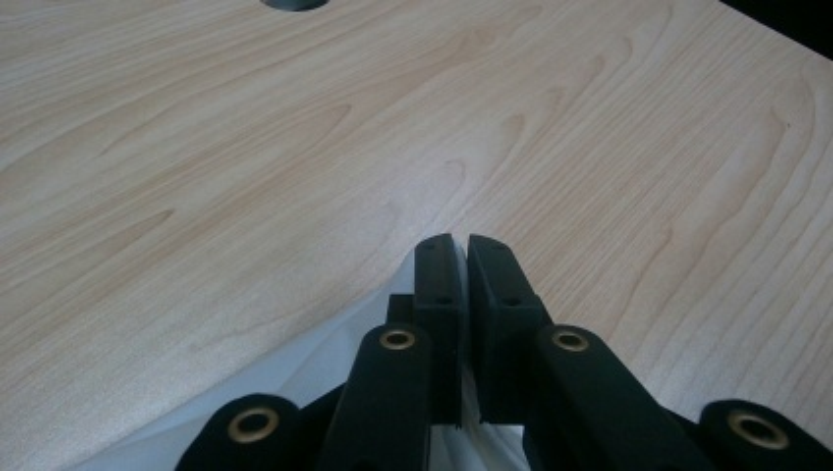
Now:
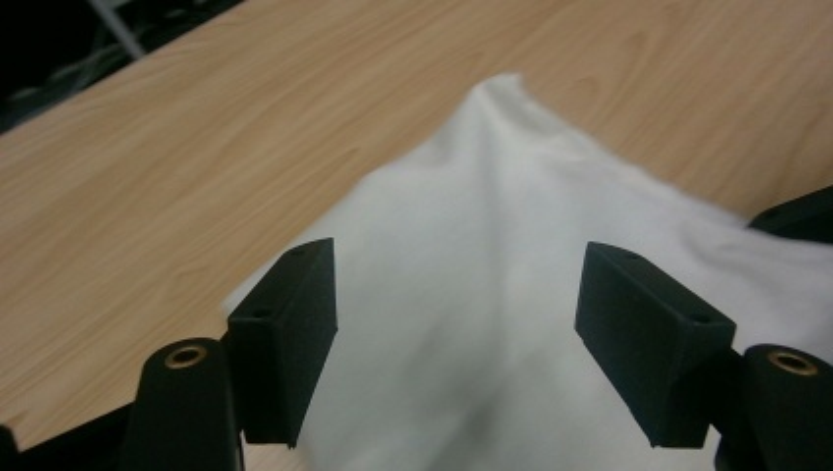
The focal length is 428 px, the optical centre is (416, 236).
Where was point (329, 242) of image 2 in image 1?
on the gripper
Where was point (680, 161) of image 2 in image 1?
[531, 277]
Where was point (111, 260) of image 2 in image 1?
out of view
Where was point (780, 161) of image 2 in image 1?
[622, 290]
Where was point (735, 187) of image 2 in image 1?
[577, 316]
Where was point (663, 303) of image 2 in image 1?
on the gripper
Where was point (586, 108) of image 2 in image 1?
[449, 197]
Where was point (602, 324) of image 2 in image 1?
on the gripper
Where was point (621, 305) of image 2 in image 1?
on the gripper
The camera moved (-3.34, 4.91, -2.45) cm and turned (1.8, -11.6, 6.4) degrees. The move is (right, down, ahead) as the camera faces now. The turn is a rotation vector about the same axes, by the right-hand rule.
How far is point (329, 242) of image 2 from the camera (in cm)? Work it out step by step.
Match in image 1: it moves with the camera, so can't triangulate
Depth by eye ≈ 9.8 cm
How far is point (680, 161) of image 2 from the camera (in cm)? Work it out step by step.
Match in image 1: (531, 277)
Lens distortion: small
Corrected for the turn = (531, 277) rotated by (-1.8, 11.6, -6.4) degrees = (636, 275)
Disparity in y = 275 - 161 = 114 px
Pixels from centre = 275 - 236 = 39 px
Depth = (focal length × move down - pixels from centre × move ahead) / disparity = (428 × 4.91 - 39 × (-2.45)) / 114 = (2101.48 - (-95.55)) / 114 = 2197.03 / 114 = 19.3 cm
